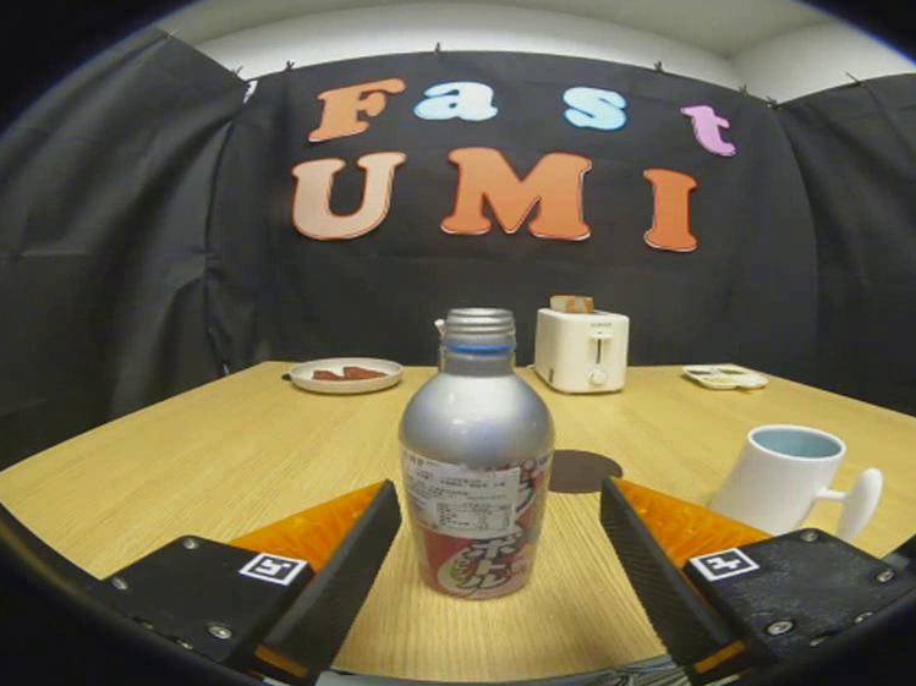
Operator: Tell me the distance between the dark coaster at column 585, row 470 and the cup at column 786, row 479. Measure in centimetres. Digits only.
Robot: 20.2
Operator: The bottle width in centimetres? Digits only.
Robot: 6.4
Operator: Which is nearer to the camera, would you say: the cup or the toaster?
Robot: cup
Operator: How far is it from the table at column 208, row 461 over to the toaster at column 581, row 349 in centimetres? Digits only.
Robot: 52.4
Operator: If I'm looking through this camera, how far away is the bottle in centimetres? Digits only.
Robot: 14.8
